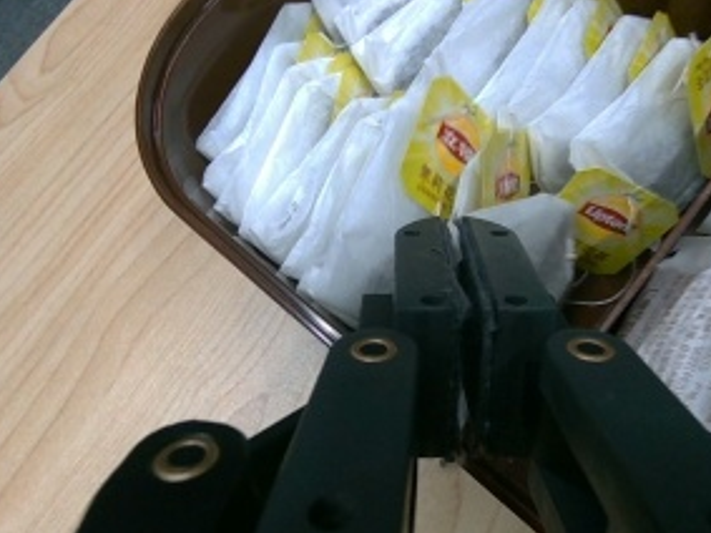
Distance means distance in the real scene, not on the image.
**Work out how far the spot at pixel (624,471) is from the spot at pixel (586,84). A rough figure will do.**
Approximately 11 cm

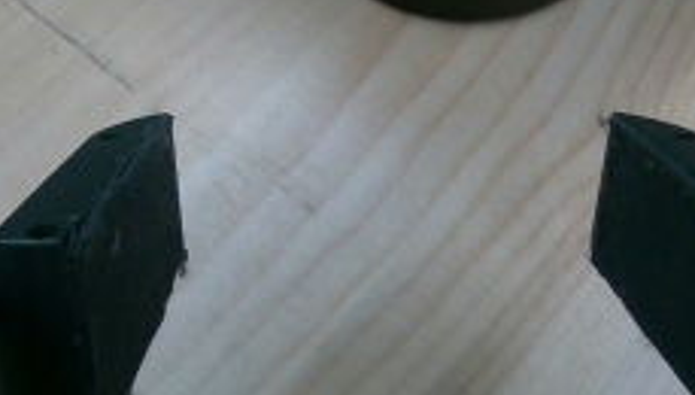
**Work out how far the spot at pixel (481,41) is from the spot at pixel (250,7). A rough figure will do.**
Approximately 6 cm

